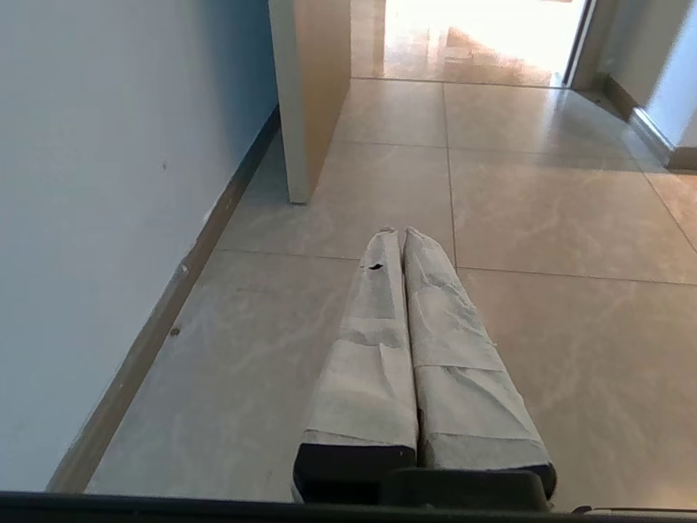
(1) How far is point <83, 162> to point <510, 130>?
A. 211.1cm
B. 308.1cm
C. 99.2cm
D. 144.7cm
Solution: D
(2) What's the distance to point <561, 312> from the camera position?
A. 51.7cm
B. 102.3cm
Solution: B
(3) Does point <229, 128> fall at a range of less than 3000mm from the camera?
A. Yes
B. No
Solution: A
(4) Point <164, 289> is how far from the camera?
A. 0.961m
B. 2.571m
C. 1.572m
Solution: A
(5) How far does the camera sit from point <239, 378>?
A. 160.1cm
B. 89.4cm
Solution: B
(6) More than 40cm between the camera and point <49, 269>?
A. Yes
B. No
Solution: A
